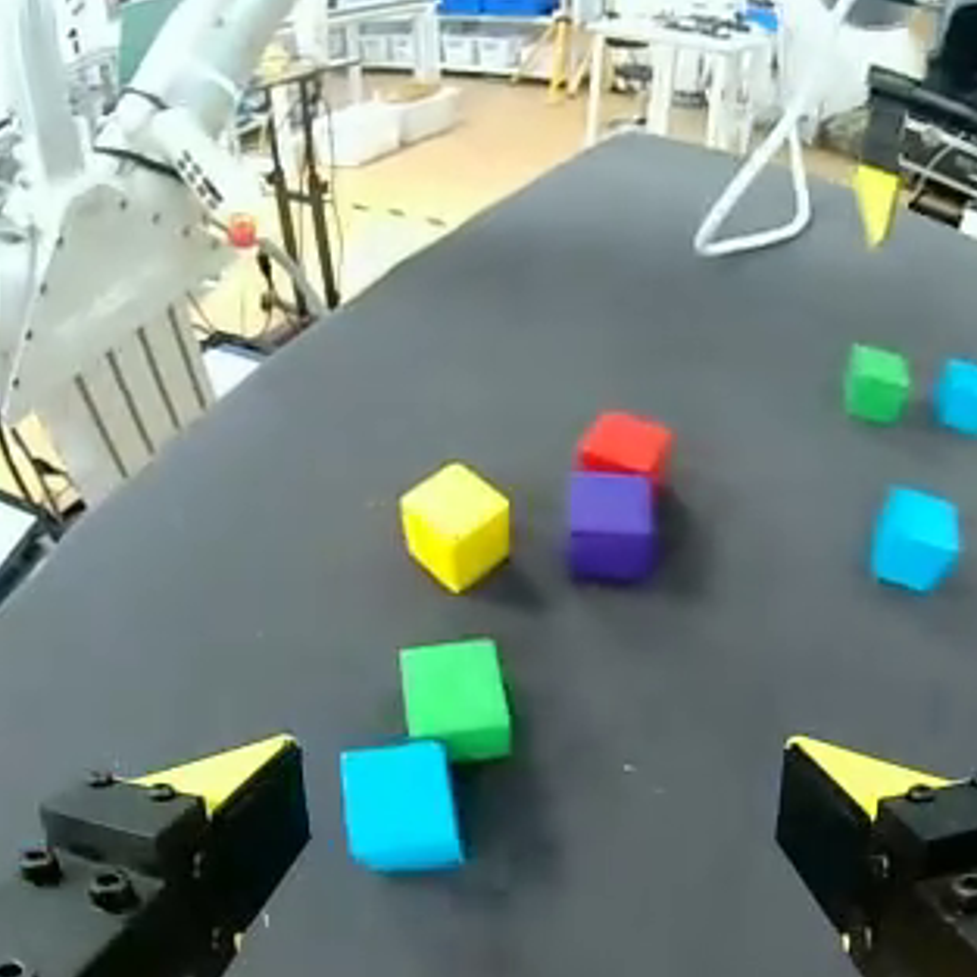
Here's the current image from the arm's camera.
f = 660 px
Find the distance between the green cube at (457, 697) and the camera. Reply in plain English.
Looks like 7.5 in.
In the real world, how wide is the green cube at (457, 697)? Reply in plain English.
I'd say 1.3 in.
What's the camera depth reading for the blue cube at (404, 803)? Reply in plain English.
It's roughly 6.6 in from the lens.
distance from the blue cube at (404, 803) to the green cube at (457, 697)? Reply in plain English.
That's roughly 1.5 in.
